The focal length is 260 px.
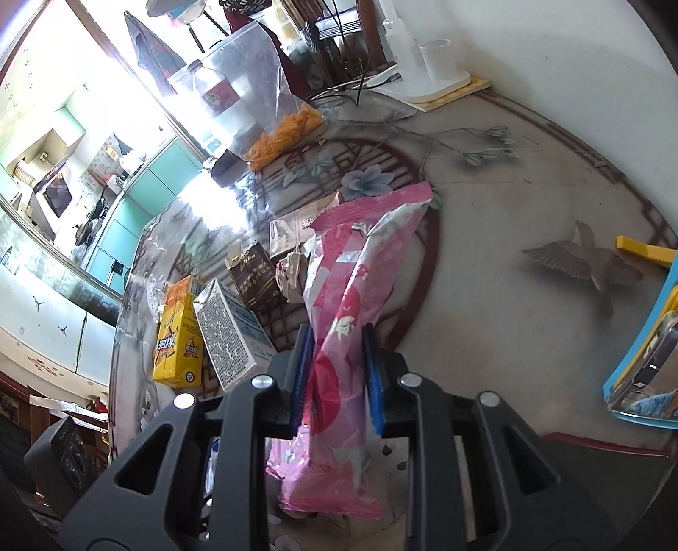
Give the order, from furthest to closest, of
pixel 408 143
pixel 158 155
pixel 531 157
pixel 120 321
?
1. pixel 158 155
2. pixel 120 321
3. pixel 408 143
4. pixel 531 157

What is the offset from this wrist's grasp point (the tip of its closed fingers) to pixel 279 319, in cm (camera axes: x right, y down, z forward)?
(-5.7, 1.5, 11.4)

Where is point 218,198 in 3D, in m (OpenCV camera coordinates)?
(-0.236, -0.134, 0.466)

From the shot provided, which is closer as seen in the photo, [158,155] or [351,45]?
[351,45]

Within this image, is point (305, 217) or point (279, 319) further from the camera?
point (305, 217)

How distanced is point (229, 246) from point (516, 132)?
418 millimetres

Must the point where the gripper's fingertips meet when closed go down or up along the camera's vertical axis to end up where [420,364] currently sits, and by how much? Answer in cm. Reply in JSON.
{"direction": "down", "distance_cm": 3.3}

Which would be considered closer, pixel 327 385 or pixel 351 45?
pixel 327 385

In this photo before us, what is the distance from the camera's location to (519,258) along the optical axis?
0.566 feet

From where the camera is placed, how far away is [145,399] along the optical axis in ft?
0.887

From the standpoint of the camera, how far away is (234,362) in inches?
6.77

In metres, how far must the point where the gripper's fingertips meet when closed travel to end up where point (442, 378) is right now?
0.086

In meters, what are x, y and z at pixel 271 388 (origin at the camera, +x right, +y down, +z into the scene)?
(-0.021, 0.039, 0.076)

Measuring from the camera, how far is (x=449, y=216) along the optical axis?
22.2 cm

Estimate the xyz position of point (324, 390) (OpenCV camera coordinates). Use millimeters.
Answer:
(-5, 49, 95)

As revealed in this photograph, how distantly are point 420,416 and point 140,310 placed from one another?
53.6cm

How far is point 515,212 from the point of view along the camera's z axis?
7.59 inches

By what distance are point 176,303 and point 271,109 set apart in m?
0.364

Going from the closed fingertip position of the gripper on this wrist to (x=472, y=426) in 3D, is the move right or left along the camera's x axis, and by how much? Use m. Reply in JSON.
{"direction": "right", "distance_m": 0.041}

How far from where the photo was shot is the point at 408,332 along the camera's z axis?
186 mm

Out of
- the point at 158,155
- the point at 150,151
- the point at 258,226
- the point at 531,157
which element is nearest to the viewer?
the point at 531,157

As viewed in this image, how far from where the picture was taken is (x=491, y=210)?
0.205 m

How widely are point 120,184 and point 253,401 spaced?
3.429 metres

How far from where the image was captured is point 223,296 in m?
0.215

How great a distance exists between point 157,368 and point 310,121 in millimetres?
455

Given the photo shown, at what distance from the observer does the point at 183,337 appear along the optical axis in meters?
0.243

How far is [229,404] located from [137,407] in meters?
0.386
